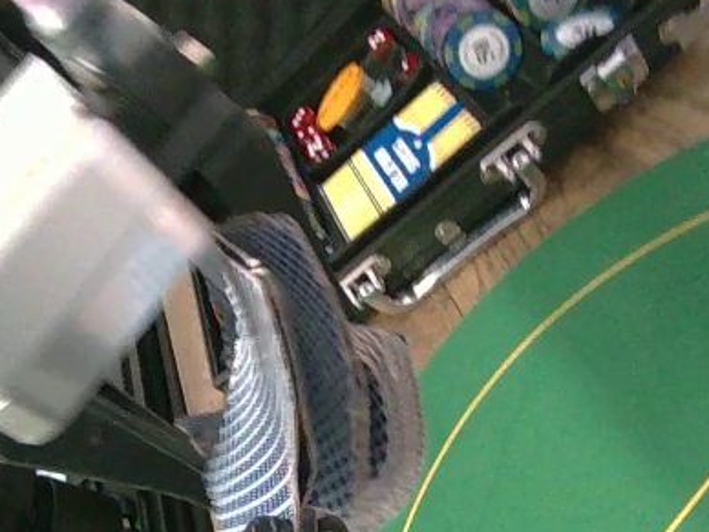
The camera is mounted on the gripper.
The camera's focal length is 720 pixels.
What distance is the point at [702, 452] from the camera at? Tell me briefly. Answer: Approximately 26.4 cm.
What distance is the point at [143, 258] from the camera at? Tell me briefly. Answer: Approximately 9.7 cm.
What distance is the point at [578, 291] from the camera at? Tell me briefly. Answer: Approximately 32.6 cm.
What distance is the point at [554, 333] from the camera at? Tell me briefly. Answer: Approximately 32.3 cm.
What distance is the point at [154, 52] from the camera at? Tell me briefly. Answer: Approximately 10.3 cm.
What distance is the point at [26, 408] from the camera at? Tell me briefly. Answer: Approximately 9.2 cm.
